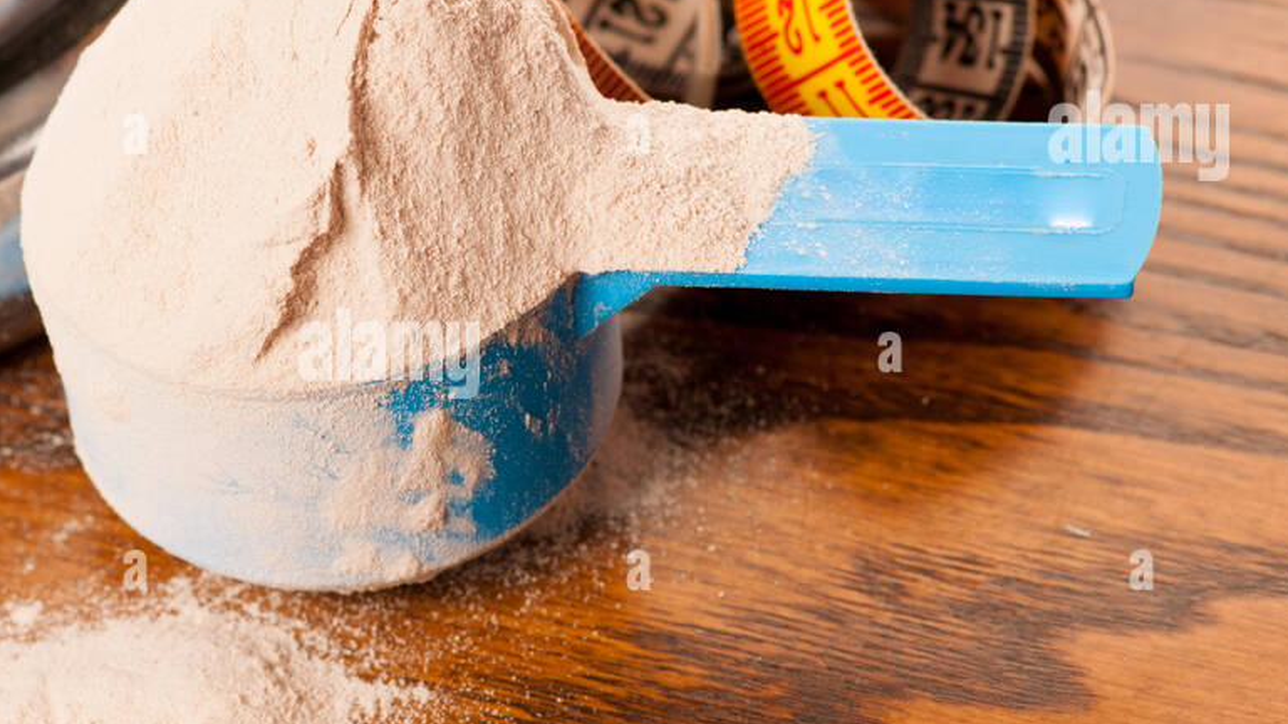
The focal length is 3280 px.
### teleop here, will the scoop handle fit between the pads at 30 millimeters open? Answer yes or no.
yes

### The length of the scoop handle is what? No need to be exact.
63 millimeters

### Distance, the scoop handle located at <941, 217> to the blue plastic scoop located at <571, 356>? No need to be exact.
42 millimeters

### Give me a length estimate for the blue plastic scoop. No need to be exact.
118 millimeters

